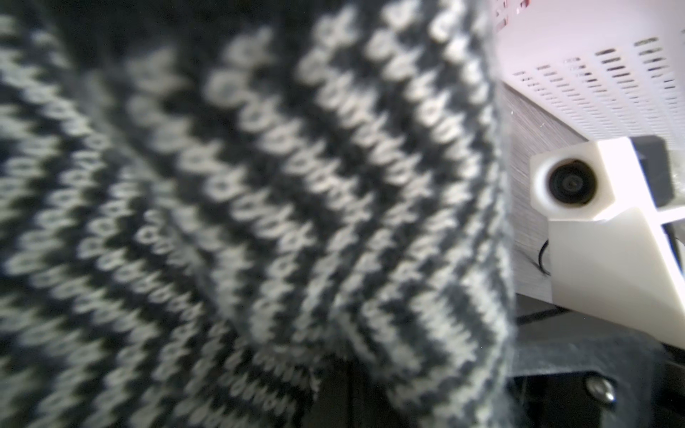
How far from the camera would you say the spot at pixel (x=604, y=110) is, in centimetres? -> 19.4 centimetres.
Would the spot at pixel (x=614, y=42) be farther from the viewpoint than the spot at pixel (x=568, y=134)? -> No.
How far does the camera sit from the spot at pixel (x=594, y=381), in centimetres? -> 8.5 centimetres.
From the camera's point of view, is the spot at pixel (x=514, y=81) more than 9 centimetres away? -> Yes.
